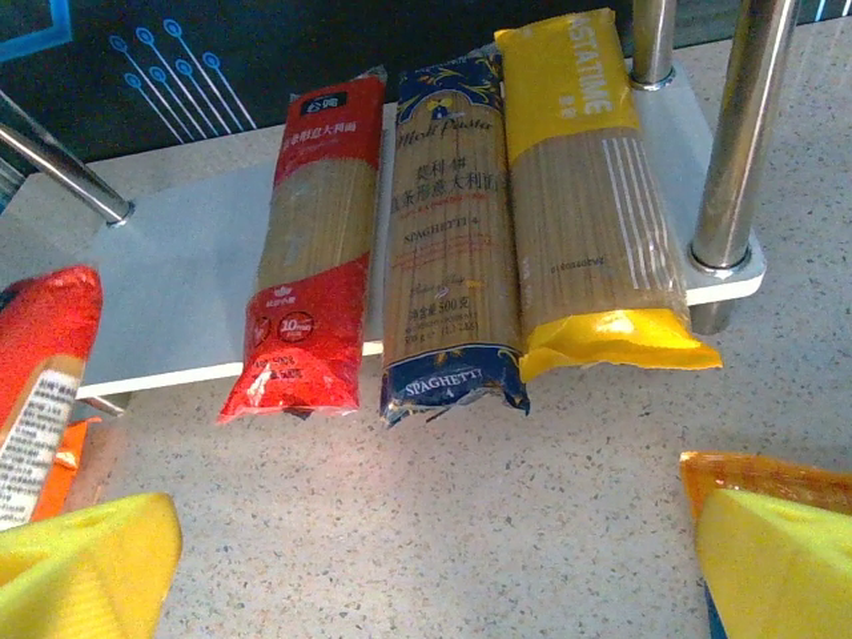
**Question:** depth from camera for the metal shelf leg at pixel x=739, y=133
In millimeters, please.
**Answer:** ~200 mm.

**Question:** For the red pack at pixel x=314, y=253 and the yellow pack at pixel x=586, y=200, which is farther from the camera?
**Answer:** The red pack.

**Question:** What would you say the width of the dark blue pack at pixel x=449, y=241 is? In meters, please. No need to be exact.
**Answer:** ~0.07 m.

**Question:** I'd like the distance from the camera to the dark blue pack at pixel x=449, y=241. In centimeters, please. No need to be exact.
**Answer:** ~29 cm.

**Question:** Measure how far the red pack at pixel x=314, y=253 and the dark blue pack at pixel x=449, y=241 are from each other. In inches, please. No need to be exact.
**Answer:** ~3 in.

